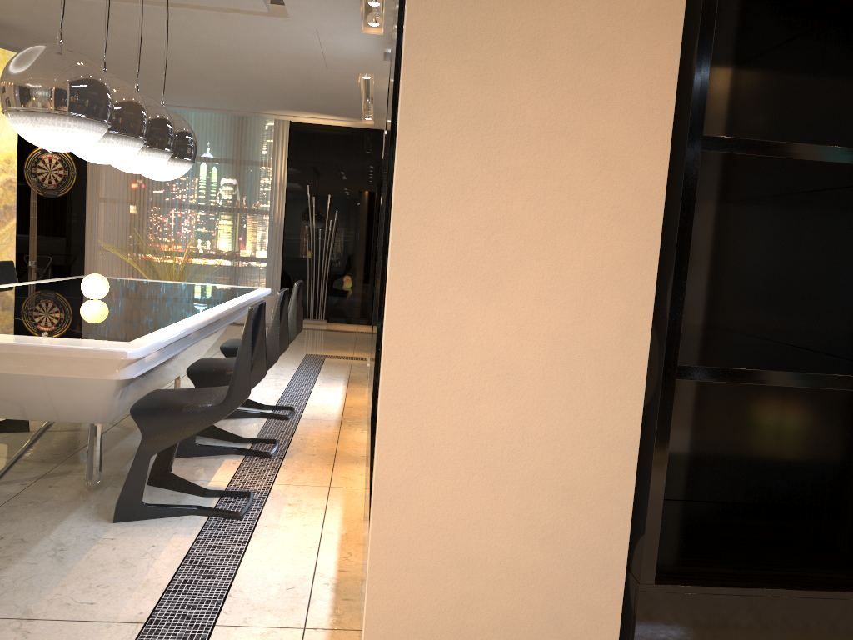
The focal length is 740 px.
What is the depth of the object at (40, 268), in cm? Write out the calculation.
Opposite edges: (24, 261), (51, 261)
Physical size ≈ 35.1 cm
Apparent size = 51 − 24 = 27 px
Depth = focal length × physical size / apparent size = 740 × 35.1 / 27 = 962.0 cm
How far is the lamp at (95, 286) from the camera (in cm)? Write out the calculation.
Opposite edges: (80, 286), (109, 286)
Physical size ≈ 14.1 cm
Apparent size = 109 − 80 = 29 px
Depth = focal length × physical size / apparent size = 740 × 14.1 / 29 = 359.8 cm
